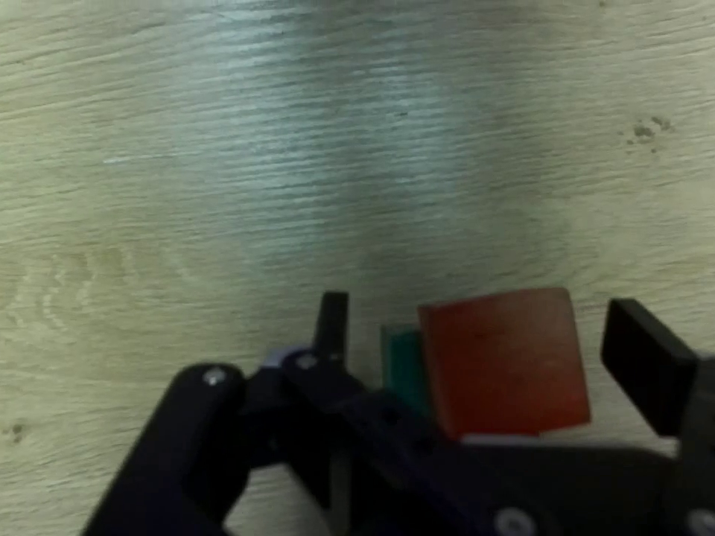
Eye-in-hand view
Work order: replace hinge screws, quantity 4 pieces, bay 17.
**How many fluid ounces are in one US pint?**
There are 16 US fluid ounces in one US pint.

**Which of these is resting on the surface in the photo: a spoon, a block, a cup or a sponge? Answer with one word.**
Block

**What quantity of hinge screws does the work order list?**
The work order lists 4 pieces.

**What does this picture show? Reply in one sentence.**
A dark robotic gripper is positioned around a red block, with a green object partly visible beside it, on a light wood-grain surface.

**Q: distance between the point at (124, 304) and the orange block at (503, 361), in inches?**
Around 6.2 inches

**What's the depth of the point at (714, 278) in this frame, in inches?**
Around 9.6 inches

